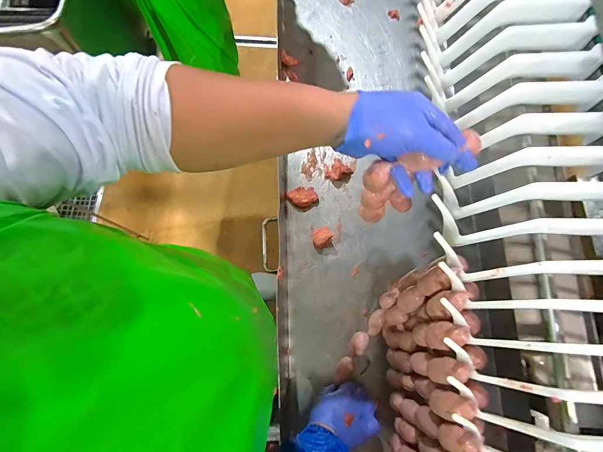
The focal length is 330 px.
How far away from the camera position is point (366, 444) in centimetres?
62.9

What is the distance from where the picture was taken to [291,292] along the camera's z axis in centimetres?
69.6

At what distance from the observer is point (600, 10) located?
380 mm

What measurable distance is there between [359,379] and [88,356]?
0.57 m

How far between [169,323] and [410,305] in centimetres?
34.9

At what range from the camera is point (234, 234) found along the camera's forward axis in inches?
53.69

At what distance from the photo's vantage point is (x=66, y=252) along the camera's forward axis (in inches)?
7.66

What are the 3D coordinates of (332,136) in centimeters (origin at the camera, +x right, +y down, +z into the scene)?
(3.0, -8.6, 32.1)

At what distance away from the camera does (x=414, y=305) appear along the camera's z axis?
47.5cm

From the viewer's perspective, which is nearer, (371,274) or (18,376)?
(18,376)

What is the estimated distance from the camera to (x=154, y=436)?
0.19 metres

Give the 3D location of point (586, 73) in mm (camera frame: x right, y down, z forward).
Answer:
(320, -171, 372)

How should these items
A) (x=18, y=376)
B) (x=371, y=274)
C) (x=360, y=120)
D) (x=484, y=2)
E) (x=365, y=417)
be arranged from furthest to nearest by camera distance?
1. (x=371, y=274)
2. (x=365, y=417)
3. (x=484, y=2)
4. (x=360, y=120)
5. (x=18, y=376)

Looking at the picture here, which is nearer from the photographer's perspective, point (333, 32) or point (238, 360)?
point (238, 360)

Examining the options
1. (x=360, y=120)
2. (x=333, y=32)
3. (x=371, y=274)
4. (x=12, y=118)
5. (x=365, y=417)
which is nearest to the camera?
(x=12, y=118)

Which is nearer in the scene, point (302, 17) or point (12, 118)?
point (12, 118)

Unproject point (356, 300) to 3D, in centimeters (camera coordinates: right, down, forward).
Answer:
(11.1, 15.2, 67.5)

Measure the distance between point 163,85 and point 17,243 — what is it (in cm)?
16.5

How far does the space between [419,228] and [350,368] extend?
316 mm

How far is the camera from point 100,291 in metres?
0.21

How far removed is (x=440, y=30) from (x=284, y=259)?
1.606ft

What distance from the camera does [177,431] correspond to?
0.680 feet

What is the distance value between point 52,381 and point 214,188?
4.400 feet
